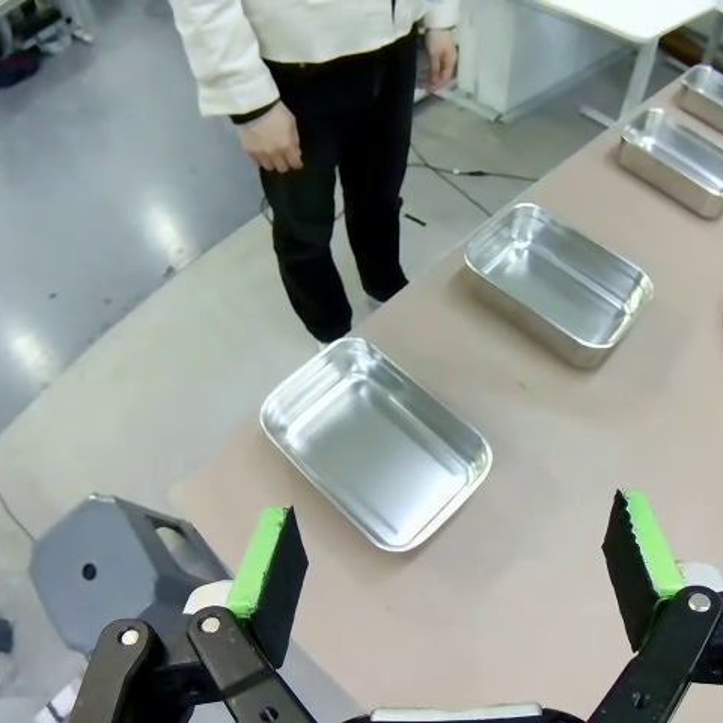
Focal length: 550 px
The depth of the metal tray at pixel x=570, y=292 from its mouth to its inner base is 0.050m.
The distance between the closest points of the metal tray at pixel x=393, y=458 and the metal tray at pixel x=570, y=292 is 0.122m.
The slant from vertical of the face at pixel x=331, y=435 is 88 deg.
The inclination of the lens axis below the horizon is 59 deg.
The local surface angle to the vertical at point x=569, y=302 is 88 deg.
